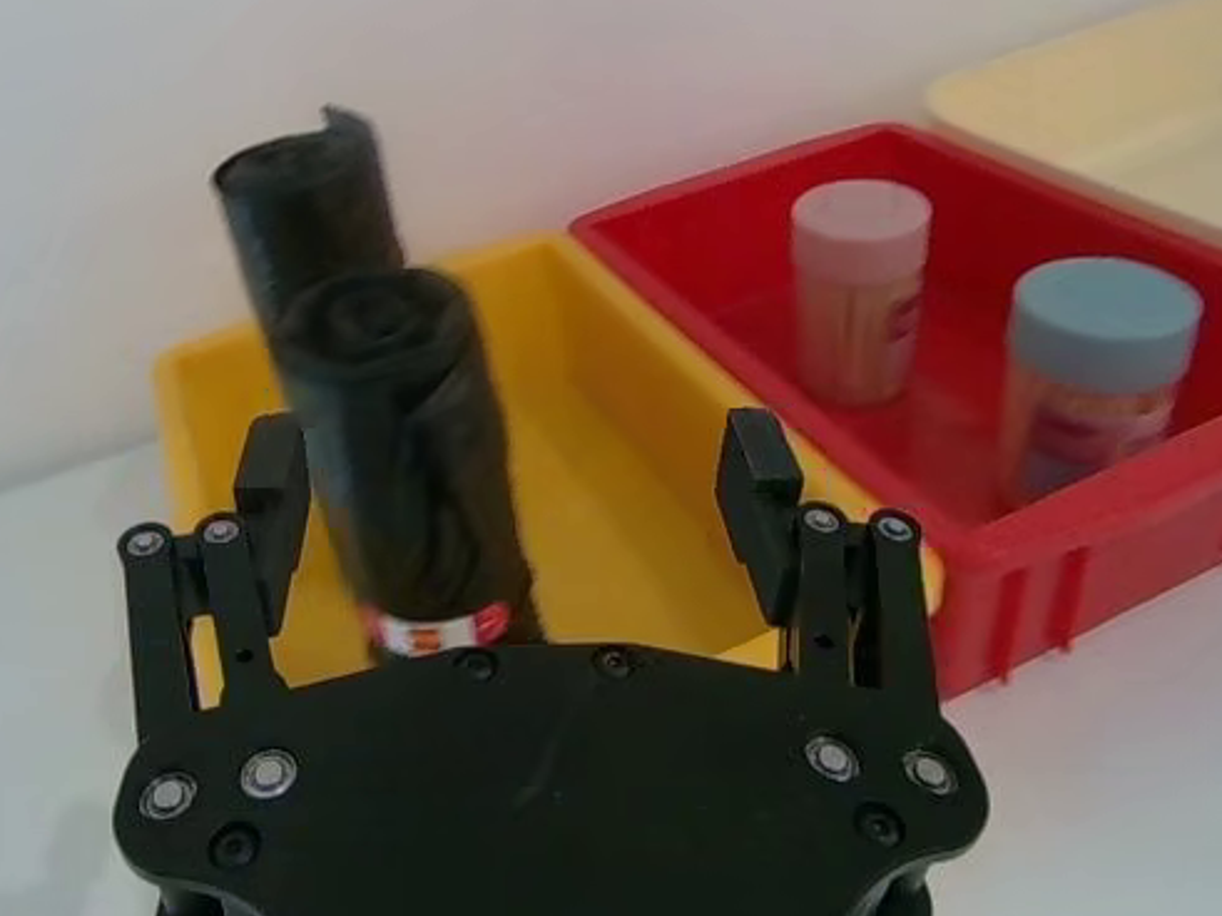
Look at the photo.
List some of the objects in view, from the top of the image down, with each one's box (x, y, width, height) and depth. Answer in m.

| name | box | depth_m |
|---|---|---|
| black plastic bag roll | [212, 107, 191, 227] | 0.265 |
| jar with pink lid | [791, 179, 140, 227] | 0.365 |
| yellow plastic bin | [154, 234, 722, 451] | 0.408 |
| jar with blue lid | [1000, 256, 202, 249] | 0.289 |
| black plastic bag roll | [276, 269, 267, 386] | 0.188 |

